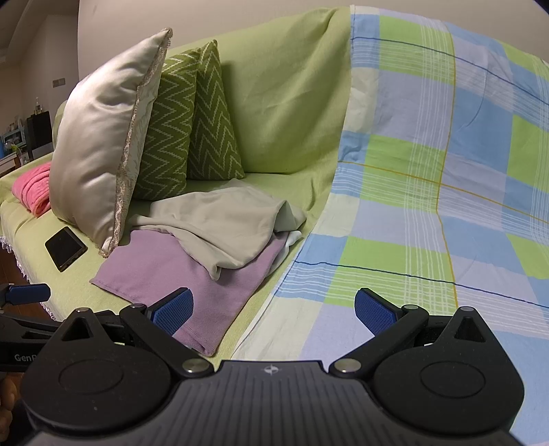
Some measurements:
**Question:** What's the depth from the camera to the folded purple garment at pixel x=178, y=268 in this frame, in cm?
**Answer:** 36.3 centimetres.

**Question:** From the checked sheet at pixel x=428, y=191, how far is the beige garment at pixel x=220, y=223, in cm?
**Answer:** 42.5 centimetres.

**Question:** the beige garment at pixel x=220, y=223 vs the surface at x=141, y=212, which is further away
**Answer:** The surface at x=141, y=212.

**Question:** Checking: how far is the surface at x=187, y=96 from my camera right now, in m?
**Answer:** 0.535 metres.

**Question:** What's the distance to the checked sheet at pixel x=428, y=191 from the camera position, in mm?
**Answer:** 487 millimetres.

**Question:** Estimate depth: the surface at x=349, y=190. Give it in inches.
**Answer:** 21.0 inches.

